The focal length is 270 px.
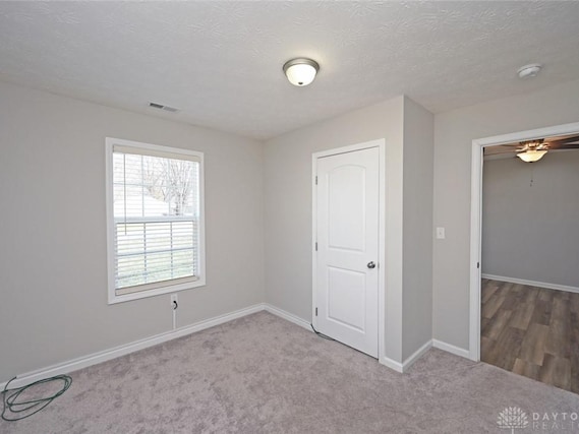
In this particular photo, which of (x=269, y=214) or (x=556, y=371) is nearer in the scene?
(x=556, y=371)

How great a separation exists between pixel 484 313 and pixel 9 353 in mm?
5172

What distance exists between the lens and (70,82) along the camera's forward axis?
6.88 ft

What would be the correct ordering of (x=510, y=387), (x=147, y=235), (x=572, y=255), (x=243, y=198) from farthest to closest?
1. (x=572, y=255)
2. (x=243, y=198)
3. (x=147, y=235)
4. (x=510, y=387)

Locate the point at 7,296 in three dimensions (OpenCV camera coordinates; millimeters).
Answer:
(-2260, 635, 2116)

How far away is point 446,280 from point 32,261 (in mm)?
3822

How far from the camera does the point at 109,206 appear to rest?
2.59 m

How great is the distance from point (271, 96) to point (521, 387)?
10.4ft

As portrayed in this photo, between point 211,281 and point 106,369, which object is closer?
point 106,369

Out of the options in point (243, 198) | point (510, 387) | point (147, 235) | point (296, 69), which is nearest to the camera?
point (296, 69)

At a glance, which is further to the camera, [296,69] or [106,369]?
[106,369]

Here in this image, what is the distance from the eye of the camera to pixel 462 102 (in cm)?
254

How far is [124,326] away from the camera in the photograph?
8.85ft

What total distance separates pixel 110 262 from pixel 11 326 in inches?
31.8

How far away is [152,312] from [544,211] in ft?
21.0

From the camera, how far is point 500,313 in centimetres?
371

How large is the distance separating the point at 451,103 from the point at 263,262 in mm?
2932

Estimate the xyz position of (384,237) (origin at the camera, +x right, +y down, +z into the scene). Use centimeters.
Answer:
(88, 19, 253)

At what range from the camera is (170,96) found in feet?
7.74

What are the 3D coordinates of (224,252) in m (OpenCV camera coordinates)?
(-0.85, 0.46, 3.50)

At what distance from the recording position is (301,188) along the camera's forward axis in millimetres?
3341

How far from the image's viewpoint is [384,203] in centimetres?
253

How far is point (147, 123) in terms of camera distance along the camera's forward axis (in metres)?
2.82
